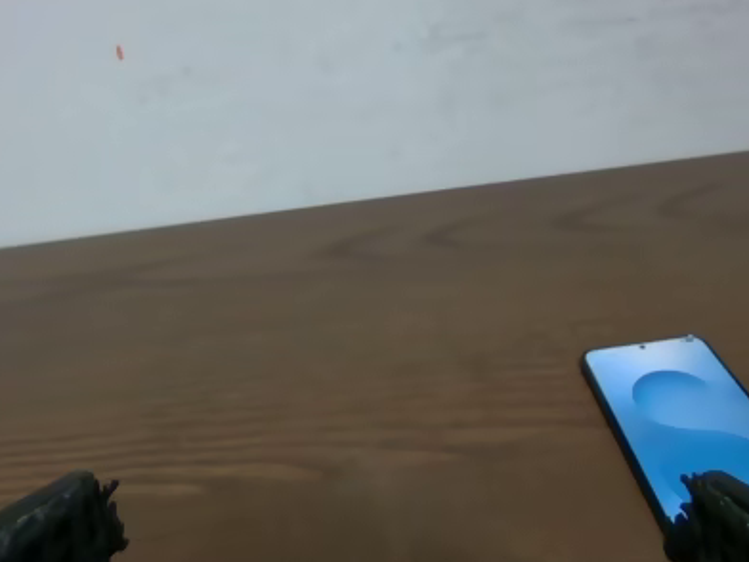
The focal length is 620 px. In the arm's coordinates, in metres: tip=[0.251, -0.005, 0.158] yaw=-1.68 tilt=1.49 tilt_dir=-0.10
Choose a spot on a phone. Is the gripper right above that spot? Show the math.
Phone: at (692, 425)
Spot straight below the gripper: below the image
Error right in the image ~ 0.138 m
Error up in the image ~ 0.168 m
Image right, in the arm's axes = (cos(yaw), sin(yaw)) = (cos(-1.68), sin(-1.68)) = (-0.109, -0.994)
Image up, in the arm's axes = (-sin(yaw), cos(yaw)) = (0.994, -0.109)
Move = error right * image right + error up * image up = 0.138 * (-0.109, -0.994) + 0.168 * (0.994, -0.109) = (0.152, -0.155) m
Goal = tip + move = (0.251, -0.005) + (0.152, -0.155) = (0.403, -0.160) m
Distance to move = sqrt(0.152**2 + (-0.155)**2) = 0.217 m
Lined up (within 0.02 m)? 0.217 >= 0.02, so no
